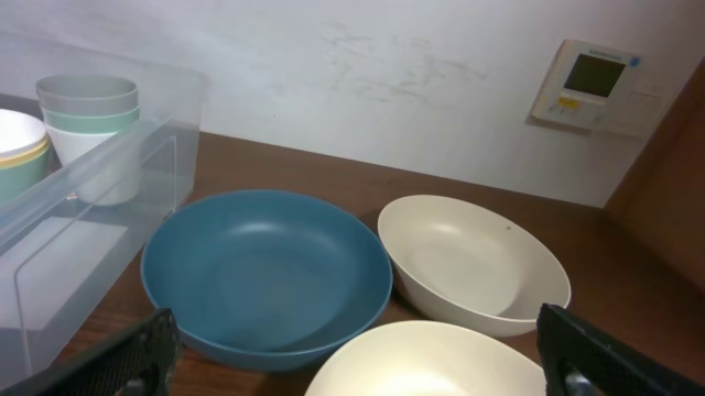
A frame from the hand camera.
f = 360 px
**Suppose the white cup at (111, 187) gets flicked horizontally so it leaves the picture as soon as possible. Does it go left or right?**
Left

**If the camera pans steadily, which direction, left or right, keeps the container at (60, 275) in view the longest?**
Left

